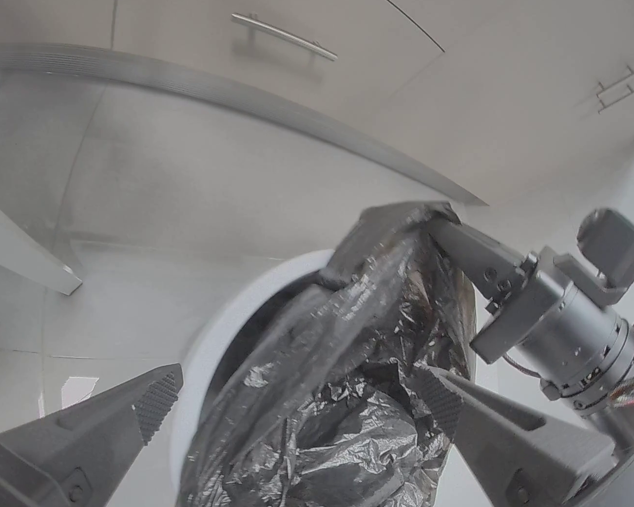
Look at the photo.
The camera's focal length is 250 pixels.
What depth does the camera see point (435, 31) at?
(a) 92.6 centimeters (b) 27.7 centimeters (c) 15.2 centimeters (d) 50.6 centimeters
b
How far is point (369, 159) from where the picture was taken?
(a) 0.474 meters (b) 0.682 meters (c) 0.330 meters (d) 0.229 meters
b
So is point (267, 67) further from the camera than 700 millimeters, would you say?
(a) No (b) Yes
a
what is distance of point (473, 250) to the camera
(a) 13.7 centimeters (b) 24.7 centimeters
a
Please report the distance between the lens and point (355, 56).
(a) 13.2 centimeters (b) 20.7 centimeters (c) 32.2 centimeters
c
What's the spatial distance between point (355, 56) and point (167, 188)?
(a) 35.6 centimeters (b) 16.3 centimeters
a
